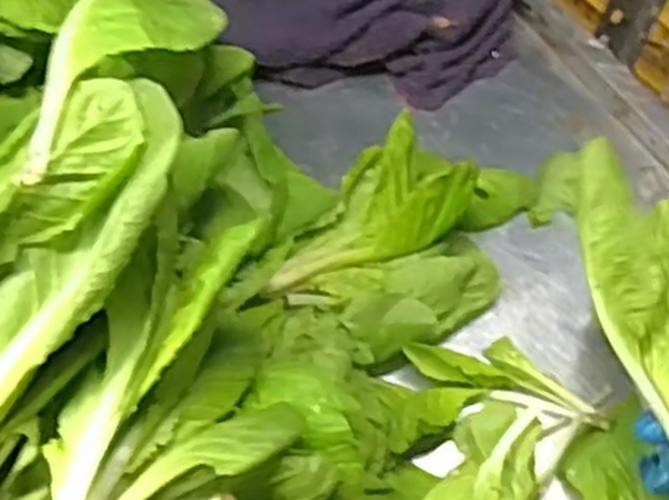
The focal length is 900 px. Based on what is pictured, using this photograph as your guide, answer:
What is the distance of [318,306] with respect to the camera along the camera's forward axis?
1.620 ft

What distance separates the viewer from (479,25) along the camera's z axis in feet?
2.072

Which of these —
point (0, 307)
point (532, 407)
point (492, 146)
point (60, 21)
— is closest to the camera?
point (0, 307)

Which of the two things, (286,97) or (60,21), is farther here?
(286,97)

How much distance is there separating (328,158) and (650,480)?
0.984ft

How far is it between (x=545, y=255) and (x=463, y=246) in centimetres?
5.3

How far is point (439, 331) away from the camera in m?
0.511

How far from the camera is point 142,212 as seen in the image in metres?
0.335

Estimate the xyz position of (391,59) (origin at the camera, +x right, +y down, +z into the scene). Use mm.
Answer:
(40, -133, 628)

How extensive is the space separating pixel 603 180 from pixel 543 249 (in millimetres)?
143

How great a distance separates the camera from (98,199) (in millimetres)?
359

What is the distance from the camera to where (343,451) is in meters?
0.405

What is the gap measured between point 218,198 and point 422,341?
143 millimetres

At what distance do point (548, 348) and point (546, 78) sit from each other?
0.713ft

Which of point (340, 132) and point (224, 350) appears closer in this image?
point (224, 350)

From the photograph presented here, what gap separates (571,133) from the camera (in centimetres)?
61.2

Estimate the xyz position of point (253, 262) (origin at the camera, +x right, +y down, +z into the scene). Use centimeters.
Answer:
(-4.2, 0.7, 48.3)

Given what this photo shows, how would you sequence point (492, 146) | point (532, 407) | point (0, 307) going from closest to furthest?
point (0, 307), point (532, 407), point (492, 146)

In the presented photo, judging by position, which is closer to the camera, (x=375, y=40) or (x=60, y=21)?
(x=60, y=21)

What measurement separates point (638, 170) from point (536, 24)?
0.142 m

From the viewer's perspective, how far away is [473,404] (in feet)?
1.635

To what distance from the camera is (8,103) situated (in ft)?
1.289

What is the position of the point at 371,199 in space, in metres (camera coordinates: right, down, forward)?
(0.022, -0.029, 0.523)
